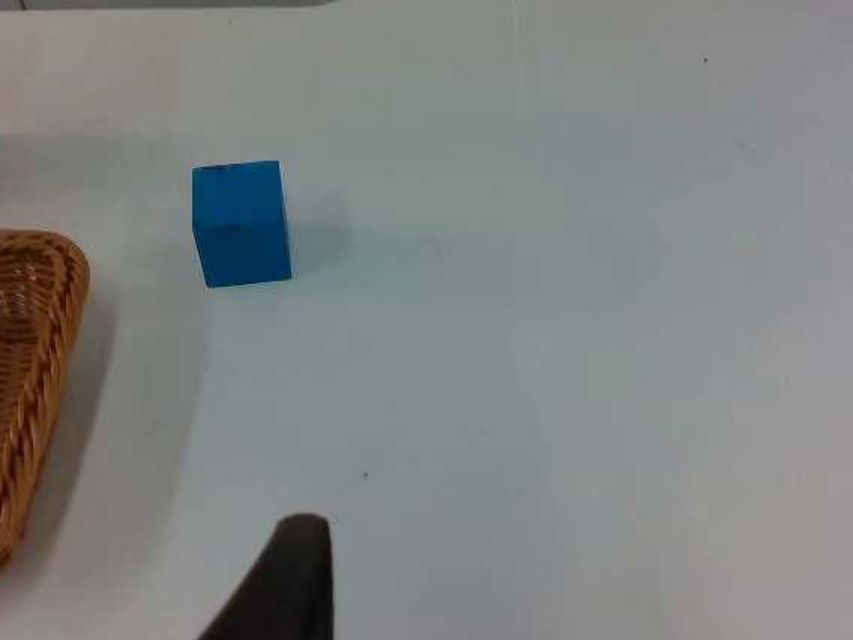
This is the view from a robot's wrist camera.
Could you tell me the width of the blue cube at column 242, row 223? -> 5.0 centimetres
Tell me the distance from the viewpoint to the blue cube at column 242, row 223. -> 49.2 centimetres
